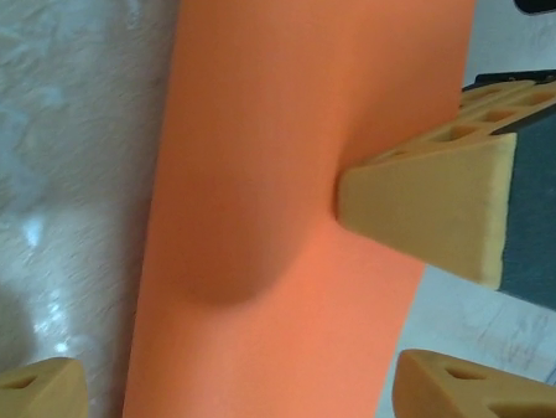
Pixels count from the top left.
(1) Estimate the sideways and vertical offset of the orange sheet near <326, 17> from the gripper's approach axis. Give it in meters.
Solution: 0.018 m right; 0.062 m up
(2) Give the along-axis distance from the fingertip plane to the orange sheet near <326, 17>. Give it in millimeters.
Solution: Around 35 mm
